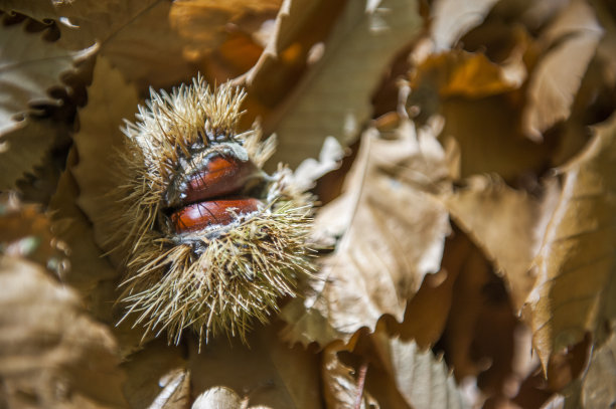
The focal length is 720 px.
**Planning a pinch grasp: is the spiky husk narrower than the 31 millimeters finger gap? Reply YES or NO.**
NO

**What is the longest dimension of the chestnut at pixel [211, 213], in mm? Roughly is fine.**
around 25 millimeters

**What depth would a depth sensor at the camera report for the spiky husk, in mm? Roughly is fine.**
around 198 millimeters

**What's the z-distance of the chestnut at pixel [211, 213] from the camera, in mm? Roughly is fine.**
around 203 millimeters

